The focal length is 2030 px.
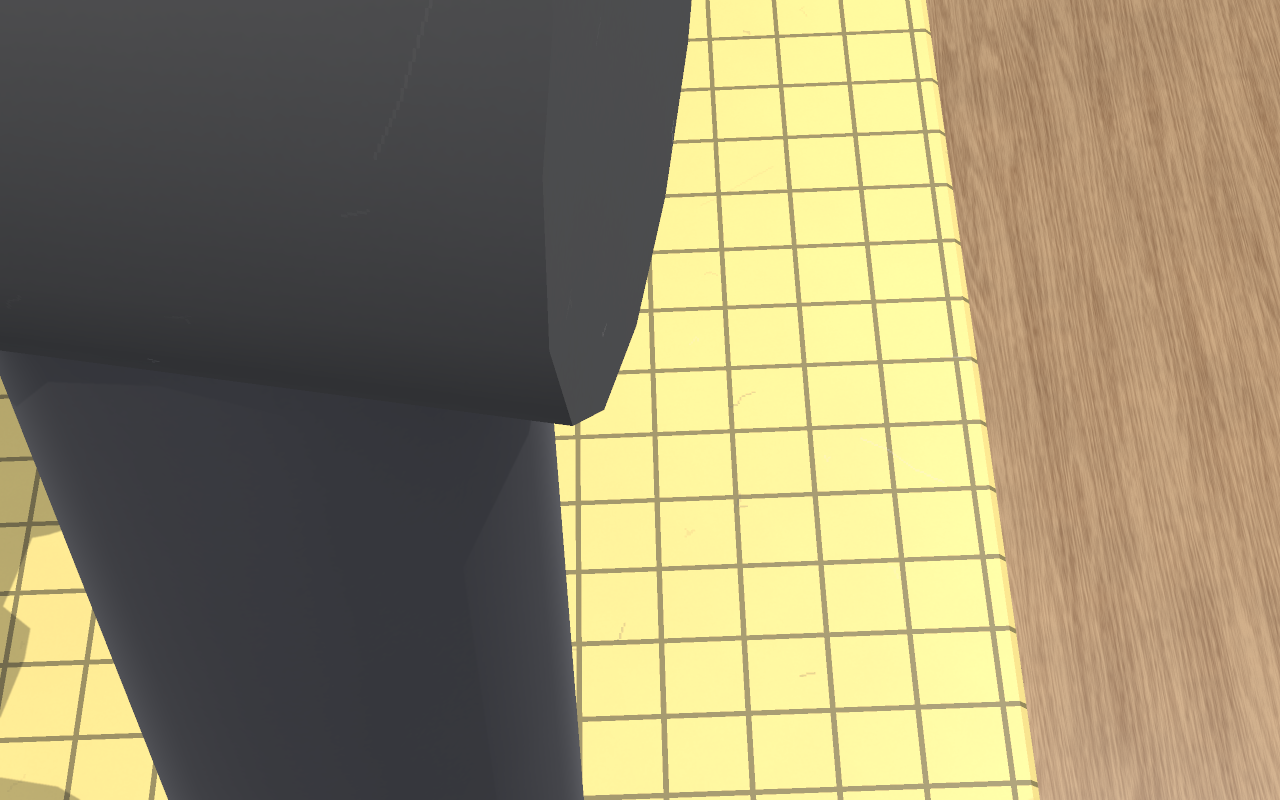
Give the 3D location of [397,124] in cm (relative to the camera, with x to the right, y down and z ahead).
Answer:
(-1.9, -2.2, 15.9)

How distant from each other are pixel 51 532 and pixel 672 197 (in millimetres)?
216

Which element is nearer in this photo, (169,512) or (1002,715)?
(169,512)

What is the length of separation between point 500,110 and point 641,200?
0.057m

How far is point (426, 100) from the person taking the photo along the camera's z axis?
0.158 metres

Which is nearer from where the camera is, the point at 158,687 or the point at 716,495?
the point at 158,687

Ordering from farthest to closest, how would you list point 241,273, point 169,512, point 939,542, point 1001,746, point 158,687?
point 939,542 > point 1001,746 > point 158,687 > point 169,512 > point 241,273

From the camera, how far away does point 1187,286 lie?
65.40 inches

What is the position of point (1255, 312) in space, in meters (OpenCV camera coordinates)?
(0.499, -0.071, 1.644)

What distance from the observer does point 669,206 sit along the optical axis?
2.107ft

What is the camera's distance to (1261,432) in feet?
5.179

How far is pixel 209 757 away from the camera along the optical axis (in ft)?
0.860

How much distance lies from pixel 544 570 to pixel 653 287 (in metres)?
0.367

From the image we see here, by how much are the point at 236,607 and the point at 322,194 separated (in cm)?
8.0

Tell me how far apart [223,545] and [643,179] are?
6.1 centimetres

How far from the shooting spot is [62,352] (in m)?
0.193

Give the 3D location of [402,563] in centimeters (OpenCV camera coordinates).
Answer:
(-2.7, 1.9, 23.1)

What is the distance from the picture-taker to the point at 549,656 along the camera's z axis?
0.274 meters

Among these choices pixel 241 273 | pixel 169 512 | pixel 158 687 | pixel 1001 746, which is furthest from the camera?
pixel 1001 746

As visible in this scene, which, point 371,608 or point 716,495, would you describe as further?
point 716,495

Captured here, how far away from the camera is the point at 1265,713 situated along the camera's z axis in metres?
1.445

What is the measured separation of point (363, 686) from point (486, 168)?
0.103 metres

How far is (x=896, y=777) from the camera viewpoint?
20.87 inches
